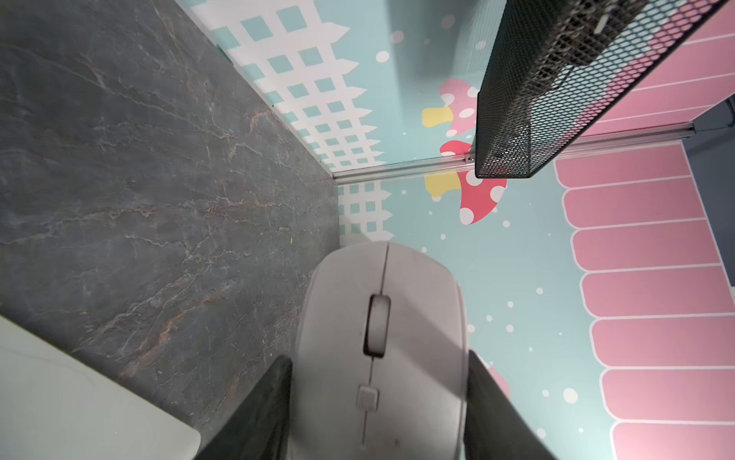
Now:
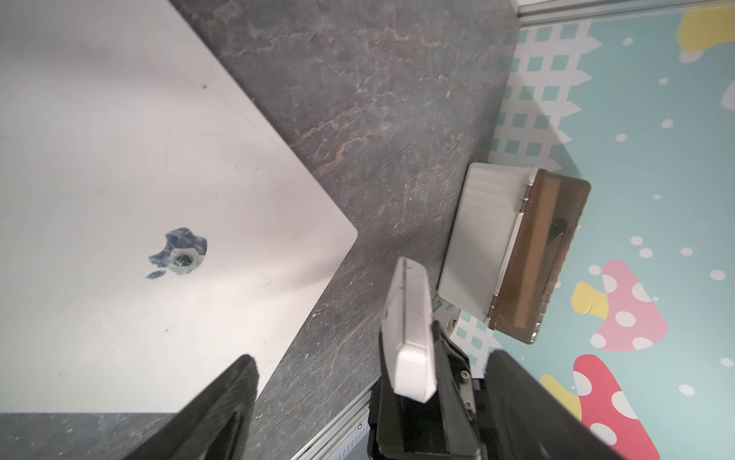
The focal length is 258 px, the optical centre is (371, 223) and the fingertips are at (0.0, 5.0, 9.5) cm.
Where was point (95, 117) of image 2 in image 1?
out of view
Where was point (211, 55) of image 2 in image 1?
out of view
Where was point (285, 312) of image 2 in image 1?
out of view
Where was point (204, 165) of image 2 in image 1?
out of view
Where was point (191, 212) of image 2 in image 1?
out of view
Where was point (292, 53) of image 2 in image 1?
[85, 236]
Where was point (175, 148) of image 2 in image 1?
out of view
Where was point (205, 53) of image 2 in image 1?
out of view
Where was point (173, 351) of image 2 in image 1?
out of view
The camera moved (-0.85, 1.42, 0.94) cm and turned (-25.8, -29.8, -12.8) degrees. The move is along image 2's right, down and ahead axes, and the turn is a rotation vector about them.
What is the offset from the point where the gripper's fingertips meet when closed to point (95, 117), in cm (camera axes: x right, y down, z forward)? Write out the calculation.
Match in image 1: out of view, so can't triangulate
Estimated depth ≈ 13.4 cm
Right of the camera ≈ -14.4 cm
Down from the camera ≈ -5.2 cm
From the fingertips = (right, down, depth) - fingertips = (-14.4, -5.2, 13.4) - (0.0, 5.0, 9.5) = (-14.4, -10.2, 3.9) cm
Between the fingers? no
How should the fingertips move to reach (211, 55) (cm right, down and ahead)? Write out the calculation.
Match in image 1: out of view, so can't triangulate
Estimated depth ≈ 16.4 cm
Right of the camera ≈ -10.2 cm
Down from the camera ≈ -10.1 cm
From the fingertips = (right, down, depth) - fingertips = (-10.2, -10.1, 16.4) - (0.0, 5.0, 9.5) = (-10.2, -15.1, 6.9) cm
Between the fingers? no
